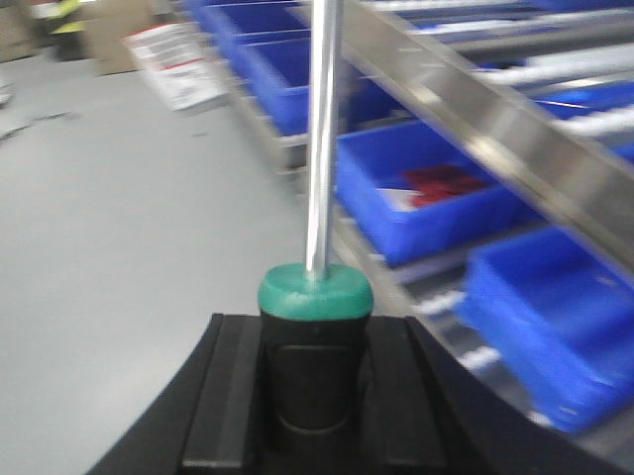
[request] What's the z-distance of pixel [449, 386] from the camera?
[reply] 8.9 centimeters.
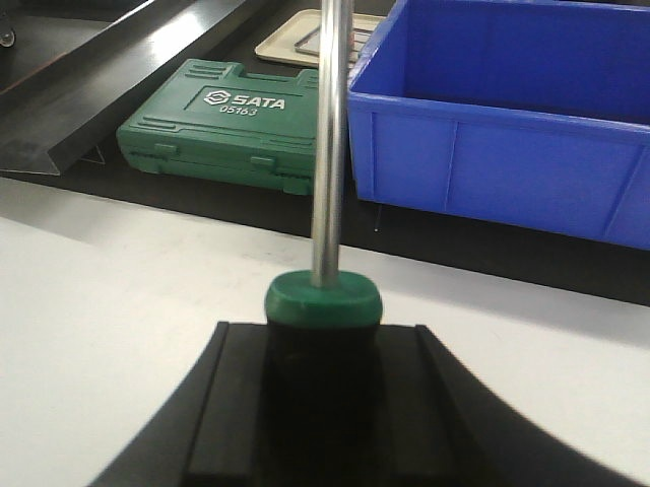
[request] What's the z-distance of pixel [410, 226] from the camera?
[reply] 69.6 centimeters.
